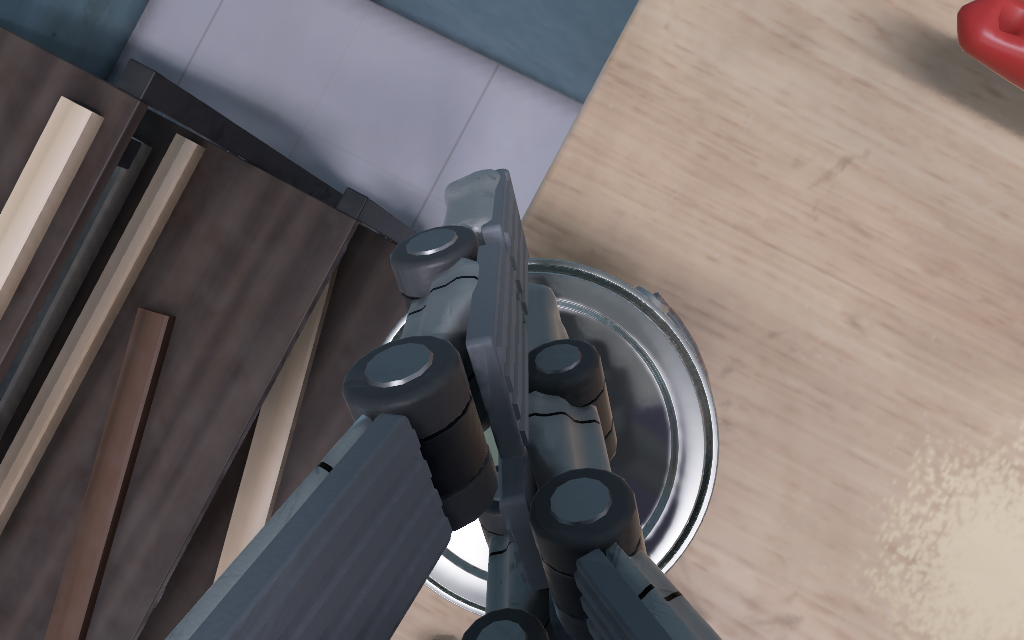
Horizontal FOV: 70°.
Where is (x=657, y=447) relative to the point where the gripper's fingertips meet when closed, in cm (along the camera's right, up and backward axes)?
(3.6, -2.6, -4.5)

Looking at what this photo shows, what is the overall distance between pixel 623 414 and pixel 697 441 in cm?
2.1

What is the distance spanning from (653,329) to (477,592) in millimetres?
86

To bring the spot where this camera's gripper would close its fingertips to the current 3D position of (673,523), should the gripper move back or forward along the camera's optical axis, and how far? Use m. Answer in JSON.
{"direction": "forward", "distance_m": 0.041}

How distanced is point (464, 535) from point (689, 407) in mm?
71

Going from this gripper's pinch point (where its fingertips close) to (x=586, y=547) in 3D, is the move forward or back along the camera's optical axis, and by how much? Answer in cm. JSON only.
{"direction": "back", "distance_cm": 5.9}

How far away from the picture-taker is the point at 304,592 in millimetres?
67

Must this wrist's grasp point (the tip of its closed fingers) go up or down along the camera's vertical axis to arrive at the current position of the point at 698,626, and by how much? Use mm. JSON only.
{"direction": "down", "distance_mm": 28}

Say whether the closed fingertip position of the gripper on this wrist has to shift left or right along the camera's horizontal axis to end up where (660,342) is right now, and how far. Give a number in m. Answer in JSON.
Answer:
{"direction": "right", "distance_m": 0.037}

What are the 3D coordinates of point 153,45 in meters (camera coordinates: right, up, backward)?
(-0.638, 0.489, -1.309)

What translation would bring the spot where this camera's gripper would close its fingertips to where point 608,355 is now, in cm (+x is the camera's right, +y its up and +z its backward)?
(2.4, -0.1, -4.8)

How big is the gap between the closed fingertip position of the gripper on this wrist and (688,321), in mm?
172

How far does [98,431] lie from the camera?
89.5 centimetres

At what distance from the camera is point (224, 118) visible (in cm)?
79.2

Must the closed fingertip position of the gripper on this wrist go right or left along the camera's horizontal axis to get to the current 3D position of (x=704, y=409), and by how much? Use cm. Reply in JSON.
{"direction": "right", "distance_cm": 5.1}

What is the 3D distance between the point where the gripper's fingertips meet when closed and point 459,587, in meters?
0.082

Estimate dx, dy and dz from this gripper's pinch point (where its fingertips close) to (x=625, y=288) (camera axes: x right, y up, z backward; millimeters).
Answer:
(29, 18, -52)

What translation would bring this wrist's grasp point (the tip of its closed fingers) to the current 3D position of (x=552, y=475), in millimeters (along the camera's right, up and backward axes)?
(3, -15, 43)

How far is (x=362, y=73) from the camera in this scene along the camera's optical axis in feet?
4.136

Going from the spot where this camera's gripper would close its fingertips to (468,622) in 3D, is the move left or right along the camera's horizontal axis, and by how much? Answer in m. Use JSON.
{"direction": "left", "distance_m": 0.021}
